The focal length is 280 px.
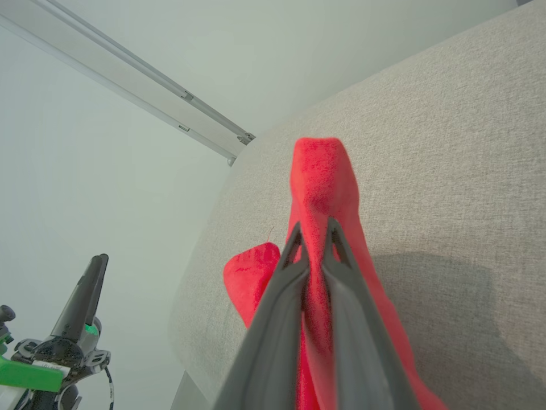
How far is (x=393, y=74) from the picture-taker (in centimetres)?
30.3

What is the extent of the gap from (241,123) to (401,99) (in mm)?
867

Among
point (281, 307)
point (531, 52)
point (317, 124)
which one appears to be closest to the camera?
point (281, 307)

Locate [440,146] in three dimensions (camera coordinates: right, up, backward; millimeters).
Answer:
(132, 46, -206)

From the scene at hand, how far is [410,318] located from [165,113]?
1008 millimetres

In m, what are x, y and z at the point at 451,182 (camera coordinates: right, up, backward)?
(0.127, 0.016, -0.186)

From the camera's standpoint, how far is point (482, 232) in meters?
0.157

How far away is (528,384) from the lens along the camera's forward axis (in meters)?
0.117

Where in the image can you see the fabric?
(321, 171)

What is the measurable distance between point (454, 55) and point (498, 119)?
104 mm

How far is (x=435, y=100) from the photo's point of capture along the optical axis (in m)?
0.233

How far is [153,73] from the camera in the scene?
952 mm

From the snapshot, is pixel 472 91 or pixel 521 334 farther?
pixel 472 91

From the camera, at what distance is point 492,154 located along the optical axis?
0.171 meters

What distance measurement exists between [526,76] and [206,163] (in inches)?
38.40

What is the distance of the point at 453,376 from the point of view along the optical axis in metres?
0.143

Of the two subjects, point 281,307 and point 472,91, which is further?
point 472,91

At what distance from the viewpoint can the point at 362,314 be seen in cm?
6.2
